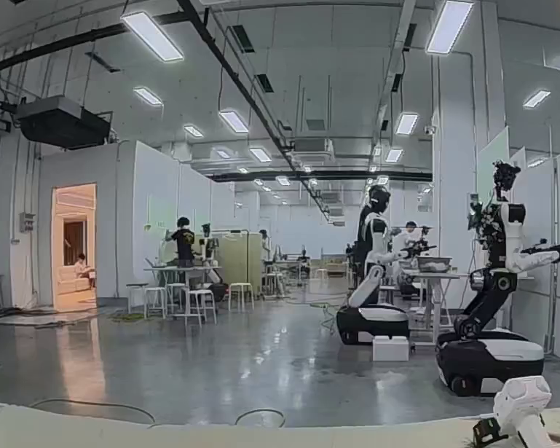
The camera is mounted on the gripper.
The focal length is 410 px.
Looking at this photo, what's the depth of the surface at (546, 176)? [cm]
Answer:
Close to 301.6 cm.
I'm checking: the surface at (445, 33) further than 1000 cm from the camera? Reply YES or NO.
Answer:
NO
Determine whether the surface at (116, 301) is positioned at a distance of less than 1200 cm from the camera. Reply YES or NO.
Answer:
YES
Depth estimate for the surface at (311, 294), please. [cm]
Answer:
About 642.8 cm.
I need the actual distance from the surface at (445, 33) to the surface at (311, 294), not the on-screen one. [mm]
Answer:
My estimate is 4212 mm.
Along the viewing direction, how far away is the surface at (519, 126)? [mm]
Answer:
About 5852 mm.
